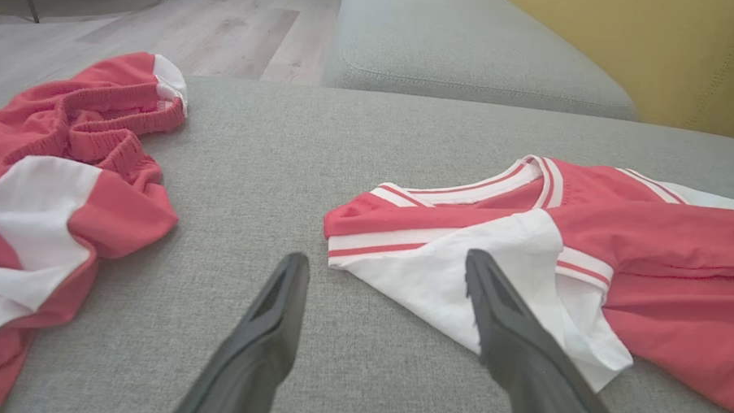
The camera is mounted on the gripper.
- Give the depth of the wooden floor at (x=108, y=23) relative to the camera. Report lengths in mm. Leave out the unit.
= 1651
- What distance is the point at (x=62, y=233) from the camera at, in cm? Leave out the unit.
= 17.9
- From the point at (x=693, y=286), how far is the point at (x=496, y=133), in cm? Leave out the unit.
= 21.2
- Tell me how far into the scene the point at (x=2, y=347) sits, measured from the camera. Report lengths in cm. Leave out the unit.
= 16.9
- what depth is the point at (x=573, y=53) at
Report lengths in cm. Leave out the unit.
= 80.5
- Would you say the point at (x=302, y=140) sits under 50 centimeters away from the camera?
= Yes
